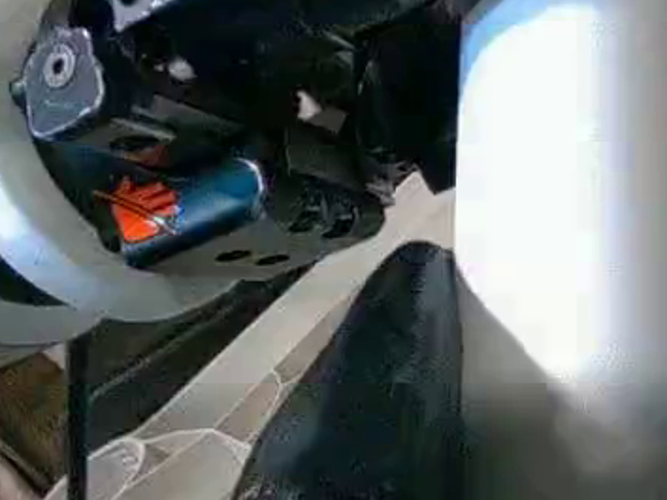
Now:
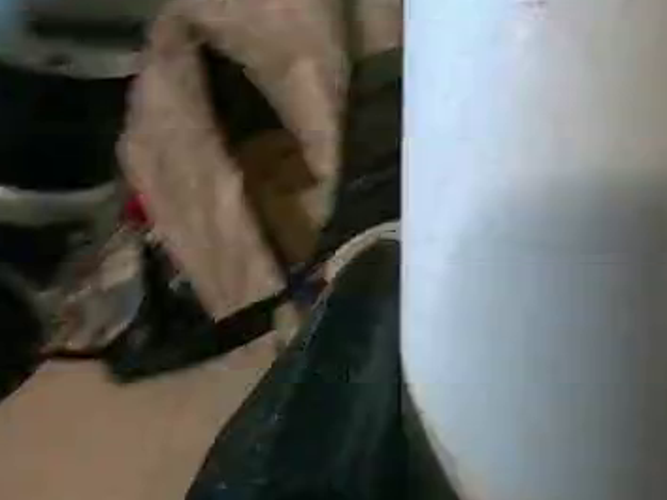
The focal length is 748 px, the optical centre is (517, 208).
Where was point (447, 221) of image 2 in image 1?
moved
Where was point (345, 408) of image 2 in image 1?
on the gripper
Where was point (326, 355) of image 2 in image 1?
on the gripper
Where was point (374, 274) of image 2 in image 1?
on the gripper
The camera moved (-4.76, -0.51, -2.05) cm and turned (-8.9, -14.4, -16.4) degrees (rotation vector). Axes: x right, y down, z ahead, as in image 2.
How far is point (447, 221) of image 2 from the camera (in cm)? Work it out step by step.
In image 1: it moved, so can't triangulate
Depth: about 6.9 cm
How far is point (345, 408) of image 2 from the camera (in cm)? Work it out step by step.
In image 1: it moves with the camera, so can't triangulate
Depth: about 6.8 cm
